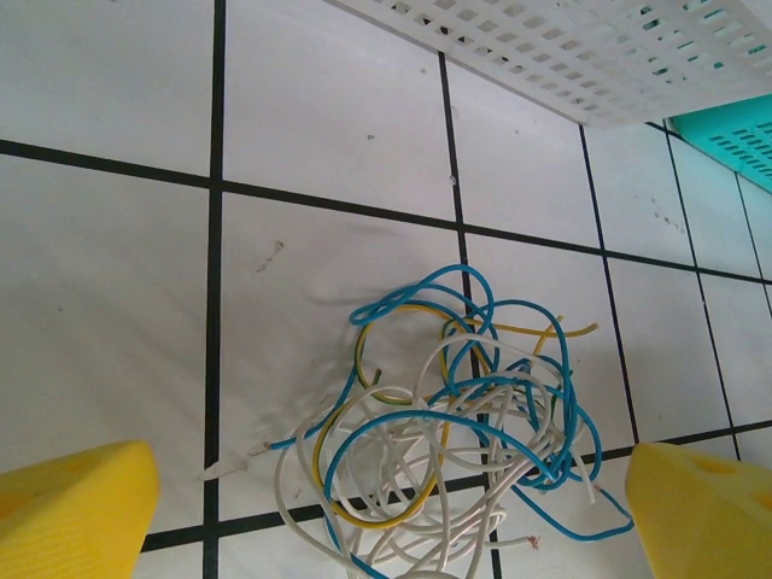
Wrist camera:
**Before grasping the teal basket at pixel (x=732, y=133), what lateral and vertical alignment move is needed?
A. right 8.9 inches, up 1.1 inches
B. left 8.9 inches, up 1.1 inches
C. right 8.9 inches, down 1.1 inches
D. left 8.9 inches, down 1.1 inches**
A.

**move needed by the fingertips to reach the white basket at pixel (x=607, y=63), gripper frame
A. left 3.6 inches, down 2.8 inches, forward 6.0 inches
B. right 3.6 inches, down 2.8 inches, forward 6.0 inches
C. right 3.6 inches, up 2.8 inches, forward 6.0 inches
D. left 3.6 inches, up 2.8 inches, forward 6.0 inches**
C.

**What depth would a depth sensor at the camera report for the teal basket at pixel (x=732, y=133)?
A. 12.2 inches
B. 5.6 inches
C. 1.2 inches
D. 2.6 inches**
A.

